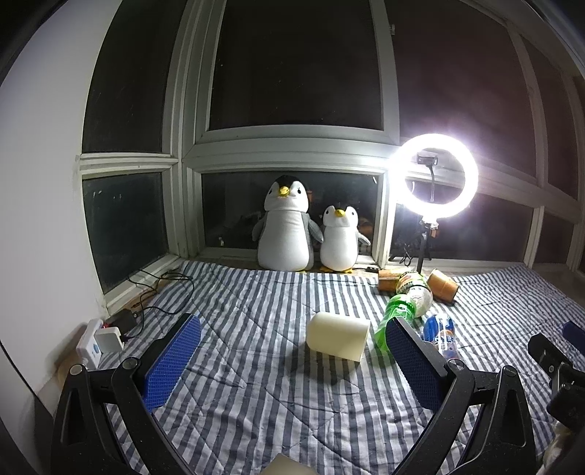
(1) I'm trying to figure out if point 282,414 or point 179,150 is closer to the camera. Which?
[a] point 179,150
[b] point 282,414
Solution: [b]
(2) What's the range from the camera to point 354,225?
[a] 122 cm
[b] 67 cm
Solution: [b]
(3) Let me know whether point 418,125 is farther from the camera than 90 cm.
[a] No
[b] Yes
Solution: [a]
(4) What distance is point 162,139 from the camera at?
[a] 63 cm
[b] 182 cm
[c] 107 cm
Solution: [a]
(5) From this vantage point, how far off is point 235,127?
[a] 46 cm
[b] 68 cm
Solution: [b]
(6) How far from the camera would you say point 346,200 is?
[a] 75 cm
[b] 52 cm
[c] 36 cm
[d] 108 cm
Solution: [a]
